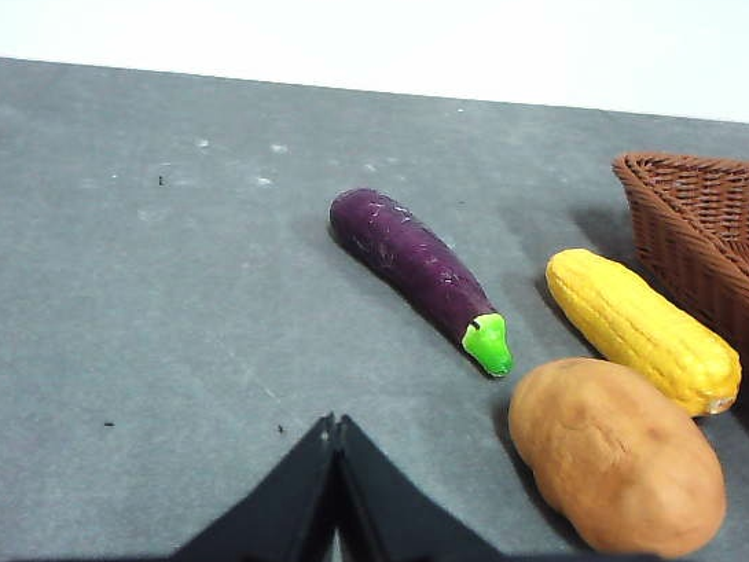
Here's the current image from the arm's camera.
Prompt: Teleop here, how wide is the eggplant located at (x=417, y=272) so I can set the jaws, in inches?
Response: approximately 1.6 inches

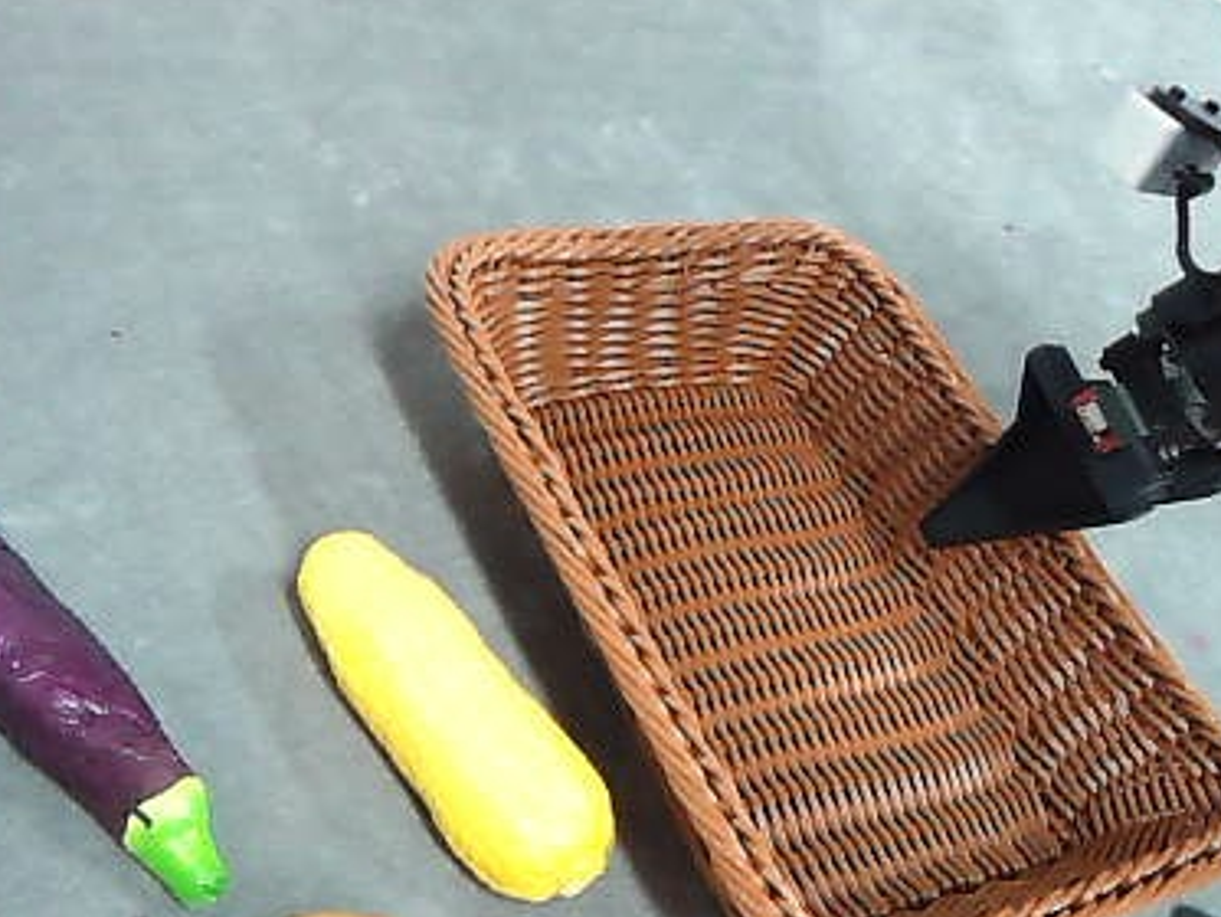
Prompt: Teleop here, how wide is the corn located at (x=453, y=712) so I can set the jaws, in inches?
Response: approximately 1.8 inches

